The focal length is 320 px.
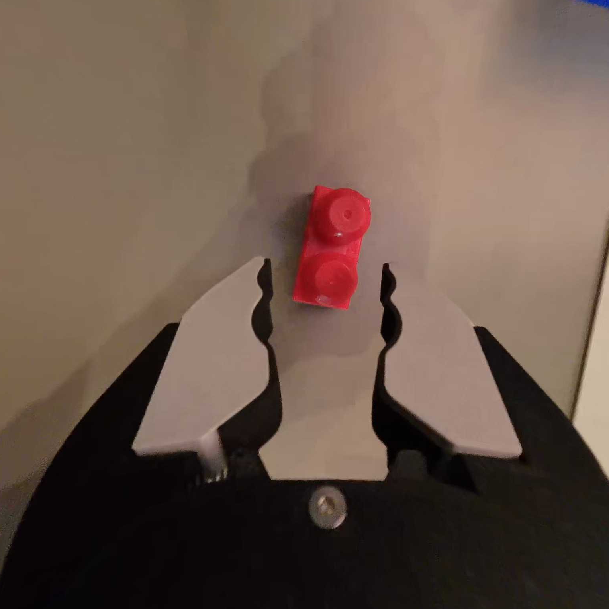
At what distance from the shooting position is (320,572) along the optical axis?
0.046m

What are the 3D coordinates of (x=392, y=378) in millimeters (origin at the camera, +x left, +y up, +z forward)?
(-21, -17, 76)

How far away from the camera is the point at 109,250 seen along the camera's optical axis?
0.178m

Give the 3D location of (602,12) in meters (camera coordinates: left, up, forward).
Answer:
(-0.202, 0.198, 0.187)

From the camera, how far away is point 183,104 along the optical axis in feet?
0.560

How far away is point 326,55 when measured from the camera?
175 mm

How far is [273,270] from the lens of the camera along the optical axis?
189mm

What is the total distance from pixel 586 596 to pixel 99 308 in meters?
0.205

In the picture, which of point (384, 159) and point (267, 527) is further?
point (384, 159)

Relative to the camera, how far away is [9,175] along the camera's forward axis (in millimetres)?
167

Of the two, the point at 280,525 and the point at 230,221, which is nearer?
the point at 280,525

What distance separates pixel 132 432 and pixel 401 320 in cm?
7.1

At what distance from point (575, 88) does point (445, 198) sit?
0.121m

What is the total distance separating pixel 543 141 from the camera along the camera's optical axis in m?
0.196

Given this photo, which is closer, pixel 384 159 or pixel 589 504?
pixel 589 504

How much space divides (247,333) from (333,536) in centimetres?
5.3

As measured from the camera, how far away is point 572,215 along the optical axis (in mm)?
205

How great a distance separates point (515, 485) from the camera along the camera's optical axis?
0.187ft

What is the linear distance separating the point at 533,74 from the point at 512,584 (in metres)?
0.268

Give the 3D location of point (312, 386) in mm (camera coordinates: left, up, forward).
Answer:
(-6, -49, 201)

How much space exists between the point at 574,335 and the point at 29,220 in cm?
34.2
